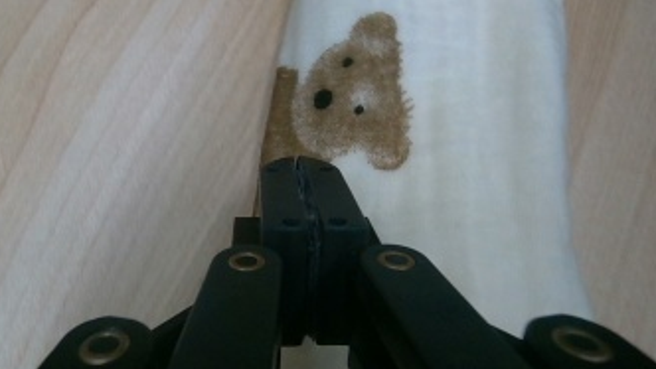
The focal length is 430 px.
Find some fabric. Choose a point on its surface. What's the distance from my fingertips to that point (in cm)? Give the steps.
Where the fingertips would meet: at (303, 209), depth ≈ 11.2 cm
Fabric: at (419, 87), depth ≈ 12.2 cm
Forward = object depth − fingertip depth = 12.2 − 11.2 = 1.0 cm
Right of the fingertips ≈ 3.4 cm
Down from the fingertips ≈ -3.5 cm
Distance = √(forward² + right² + down²) = √(1.0² + 3.4² + (-3.5)²) = 5.0 cm
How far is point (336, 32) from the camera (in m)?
0.125
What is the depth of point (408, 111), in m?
0.120
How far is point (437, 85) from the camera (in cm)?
12.3
